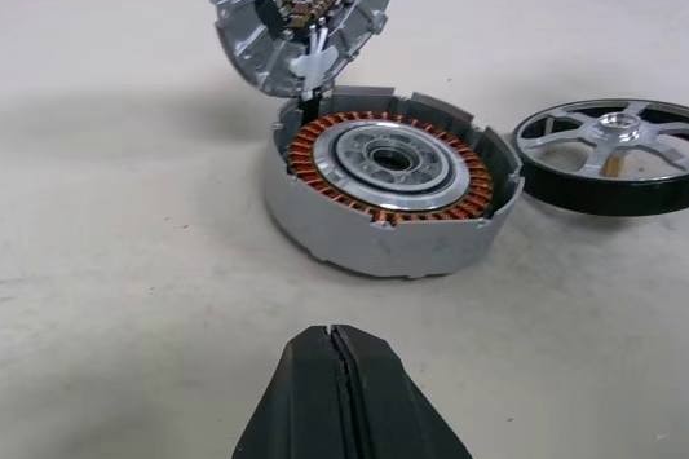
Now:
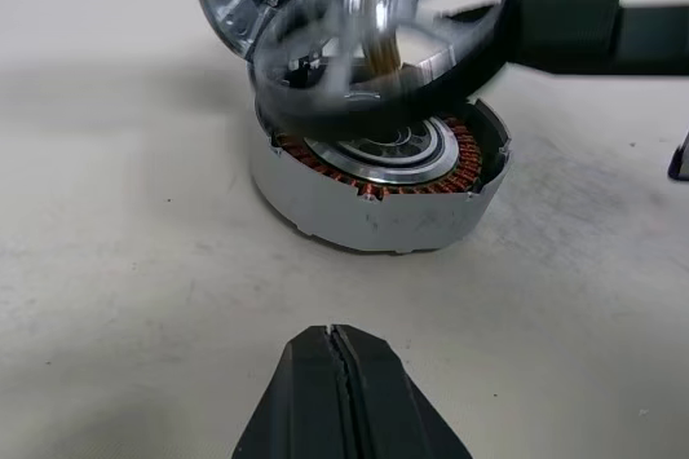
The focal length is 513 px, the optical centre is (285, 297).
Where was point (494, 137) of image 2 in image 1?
[503, 164]
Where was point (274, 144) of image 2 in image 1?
[289, 172]
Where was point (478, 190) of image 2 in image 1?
[490, 216]
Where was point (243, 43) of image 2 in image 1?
[259, 75]
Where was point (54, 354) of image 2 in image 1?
[74, 378]
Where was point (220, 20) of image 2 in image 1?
[238, 54]
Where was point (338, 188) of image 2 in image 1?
[351, 214]
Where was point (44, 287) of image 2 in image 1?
[64, 312]
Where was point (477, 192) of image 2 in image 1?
[488, 217]
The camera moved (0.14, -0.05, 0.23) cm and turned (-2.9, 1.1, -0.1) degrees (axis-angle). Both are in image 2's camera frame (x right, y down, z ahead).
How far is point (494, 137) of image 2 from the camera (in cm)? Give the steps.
Same point in image 1: (503, 164)
Lens distortion: small
Corrected for the turn = (503, 164) rotated by (2.9, -1.1, 0.1) degrees = (495, 137)
Shift in x = 495 − 494 = 1 px, too small to triangulate
Depth by eye ≈ 18.5 cm
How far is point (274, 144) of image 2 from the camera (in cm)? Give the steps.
Same point in image 1: (289, 172)
Lens distortion: small
Corrected for the turn = (289, 172) rotated by (2.9, -1.1, 0.1) degrees = (279, 144)
Shift in x = 279 − 274 = 5 px, too small to triangulate
Depth by eye ≈ 16.5 cm
